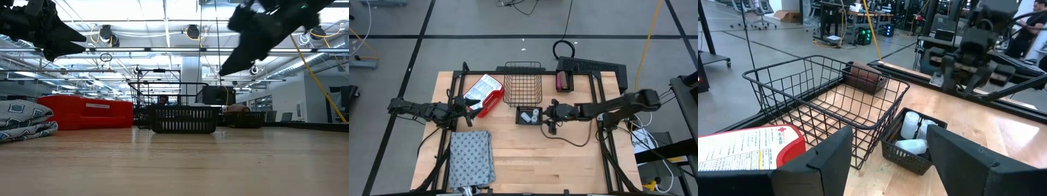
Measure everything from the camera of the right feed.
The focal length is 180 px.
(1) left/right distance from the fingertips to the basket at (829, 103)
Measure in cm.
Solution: Left 14.4 cm.
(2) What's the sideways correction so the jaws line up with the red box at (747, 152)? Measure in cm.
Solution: Left 17.2 cm.
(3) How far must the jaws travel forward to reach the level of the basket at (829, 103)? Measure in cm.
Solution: About 38.9 cm.
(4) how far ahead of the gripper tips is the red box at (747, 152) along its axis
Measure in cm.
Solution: About 9.0 cm.
